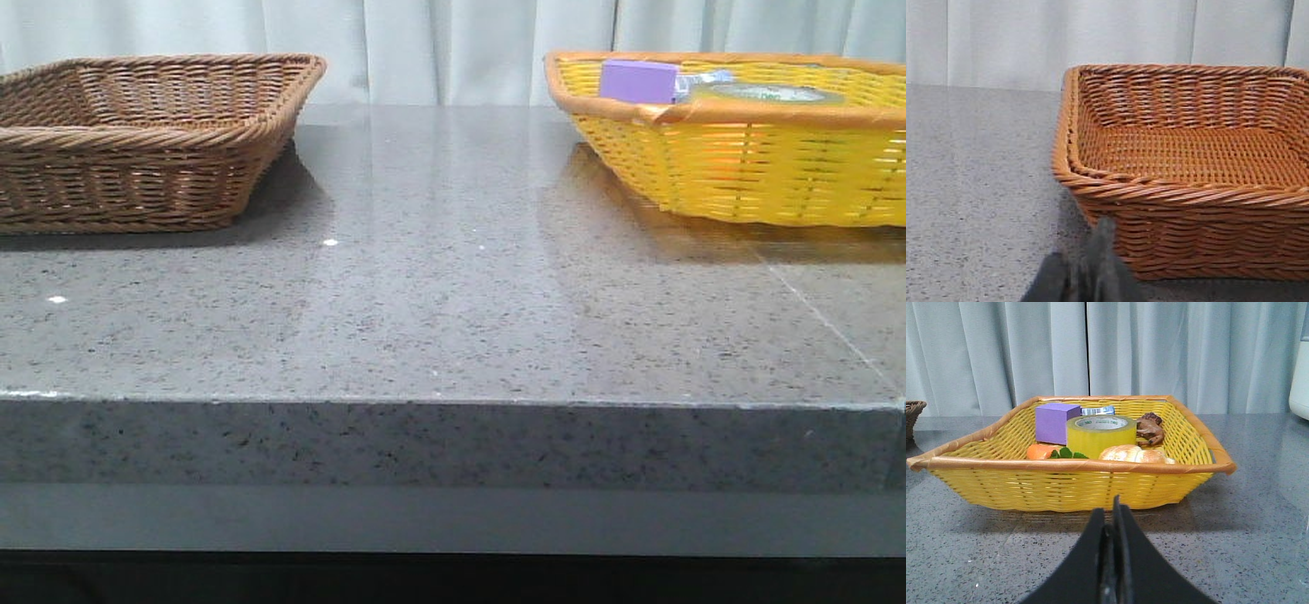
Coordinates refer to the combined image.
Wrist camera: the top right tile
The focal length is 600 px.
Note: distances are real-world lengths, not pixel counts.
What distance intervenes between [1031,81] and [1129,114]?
0.237 metres

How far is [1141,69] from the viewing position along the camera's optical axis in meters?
0.596

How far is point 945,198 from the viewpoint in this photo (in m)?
0.432

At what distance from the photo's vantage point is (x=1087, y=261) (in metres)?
0.124

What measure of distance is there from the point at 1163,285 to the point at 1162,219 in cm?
5.2

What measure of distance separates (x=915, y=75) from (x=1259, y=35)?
44.4 cm

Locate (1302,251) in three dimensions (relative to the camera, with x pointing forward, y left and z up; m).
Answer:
(0.314, -0.100, -0.052)

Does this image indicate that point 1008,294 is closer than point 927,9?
Yes

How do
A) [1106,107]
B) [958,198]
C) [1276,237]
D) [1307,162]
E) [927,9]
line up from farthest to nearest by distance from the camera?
[927,9] → [1106,107] → [1307,162] → [958,198] → [1276,237]

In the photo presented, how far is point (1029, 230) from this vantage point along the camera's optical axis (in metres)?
0.387

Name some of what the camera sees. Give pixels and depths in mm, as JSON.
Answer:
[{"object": "brown wicker basket", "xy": [1273, 215], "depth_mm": 293}]

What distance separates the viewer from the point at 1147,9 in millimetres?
753

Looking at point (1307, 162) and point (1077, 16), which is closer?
point (1307, 162)

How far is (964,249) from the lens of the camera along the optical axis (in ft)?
1.174

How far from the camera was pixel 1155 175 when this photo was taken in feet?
1.539

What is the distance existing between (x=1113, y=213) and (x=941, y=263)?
0.114 m

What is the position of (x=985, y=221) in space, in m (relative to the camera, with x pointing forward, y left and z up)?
(0.399, 0.082, -0.047)

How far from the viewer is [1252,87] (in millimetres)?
601
